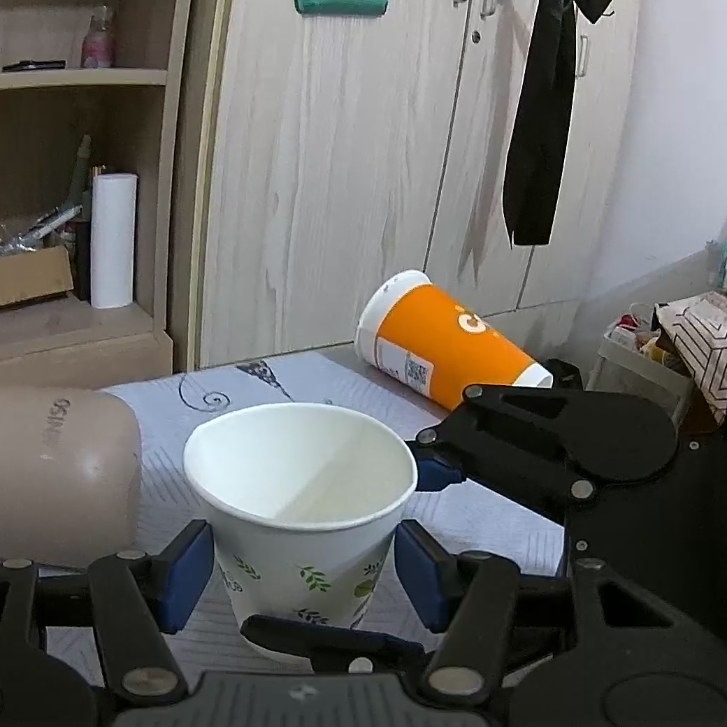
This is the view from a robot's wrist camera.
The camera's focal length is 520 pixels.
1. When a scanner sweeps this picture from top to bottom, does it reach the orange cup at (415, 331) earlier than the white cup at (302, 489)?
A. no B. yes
B
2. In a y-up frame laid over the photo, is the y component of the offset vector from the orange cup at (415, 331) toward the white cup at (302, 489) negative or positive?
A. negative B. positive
A
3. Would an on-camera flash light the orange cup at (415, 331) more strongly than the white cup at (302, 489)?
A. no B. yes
A
